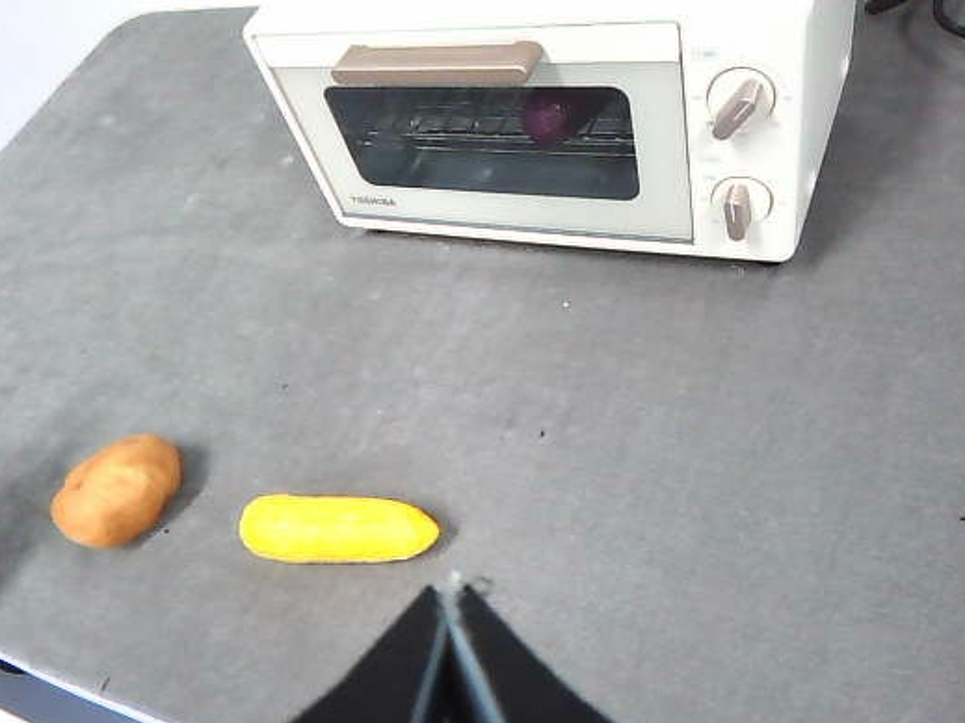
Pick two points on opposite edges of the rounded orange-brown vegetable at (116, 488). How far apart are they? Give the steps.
True size ≈ 6.5 cm
Opposite edges: (94, 454), (145, 531)
Size in pixels = √((145 − 94)² + (531 − 454)²) = 92 px
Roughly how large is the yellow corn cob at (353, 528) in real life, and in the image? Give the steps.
True size ≈ 13.1 cm
Opposite edges: (238, 528), (437, 528)
Size in pixels = 437 − 238 = 199 px
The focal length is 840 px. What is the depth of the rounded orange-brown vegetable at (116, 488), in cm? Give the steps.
Depth = focal length × true size / size in pixels = 840 × 6.5 / 92 = 59.3 cm
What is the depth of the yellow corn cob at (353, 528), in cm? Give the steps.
Depth = focal length × true size / size in pixels = 840 × 13.1 / 199 = 55.3 cm
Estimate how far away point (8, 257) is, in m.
0.86
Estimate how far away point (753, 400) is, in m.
0.54
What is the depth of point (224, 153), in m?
0.86
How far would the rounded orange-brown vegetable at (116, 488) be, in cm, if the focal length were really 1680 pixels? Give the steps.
Depth = focal length × true size / size in pixels = 1680 × 6.5 / 92 = 118.7 cm
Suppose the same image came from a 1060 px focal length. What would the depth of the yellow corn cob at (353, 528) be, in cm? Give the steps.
Depth = focal length × true size / size in pixels = 1060 × 13.1 / 199 = 69.8 cm
